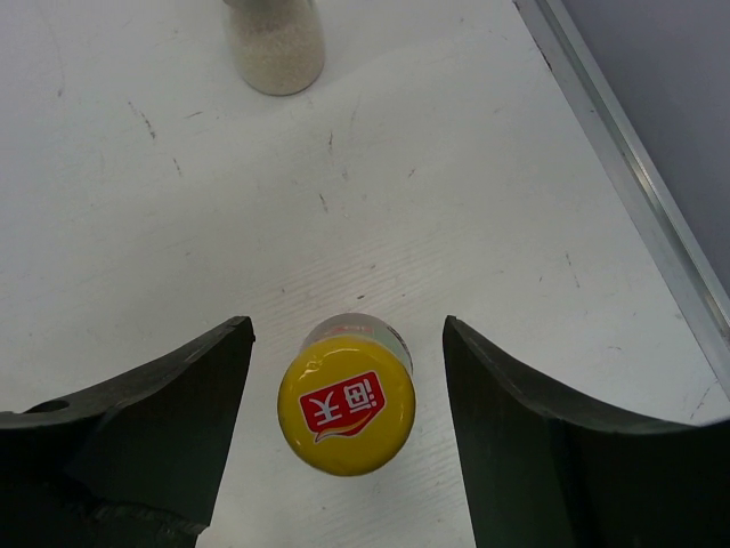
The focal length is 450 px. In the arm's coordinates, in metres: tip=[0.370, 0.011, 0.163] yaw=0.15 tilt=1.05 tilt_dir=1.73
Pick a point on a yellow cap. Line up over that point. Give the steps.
Yellow cap: at (346, 404)
Going straight down, the gripper lands at: (346, 330)
Error right in the picture ≈ 0.003 m
Error up in the picture ≈ -0.019 m
Picture right, in the arm's axes = (cos(yaw), sin(yaw)) = (cos(0.15), sin(0.15)) = (0.989, 0.149)
Picture up, in the arm's axes = (-sin(yaw), cos(yaw)) = (-0.149, 0.989)
Move = error right × picture right + error up × picture up = 0.003 × (0.989, 0.149) + (-0.019) × (-0.149, 0.989) = (0.006, -0.018) m
Target = tip + move = (0.370, 0.011) + (0.006, -0.018) = (0.376, -0.007) m
Length of the move = √(0.006² + (-0.018)²) = 0.019 m
Lined up to begin with (within 0.02 m)? 0.019 < 0.02, so yes
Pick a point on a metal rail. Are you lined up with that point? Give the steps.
Metal rail: at (622, 160)
Going straight down, the gripper lands at: (346, 330)
Error right in the picture ≈ 0.185 m
Error up in the picture ≈ 0.130 m
Picture right, in the arm's axes = (cos(yaw), sin(yaw)) = (cos(0.15), sin(0.15)) = (0.989, 0.149)
Picture up, in the arm's axes = (-sin(yaw), cos(yaw)) = (-0.149, 0.989)
Move = error right × picture right + error up × picture up = 0.185 × (0.989, 0.149) + 0.130 × (-0.149, 0.989) = (0.164, 0.156) m
Target = tip + move = (0.370, 0.011) + (0.164, 0.156) = (0.534, 0.167) m
Length of the move = √(0.164² + 0.156²) = 0.226 m
Lined up (within 0.02 m)? 0.226 ≥ 0.02, so no
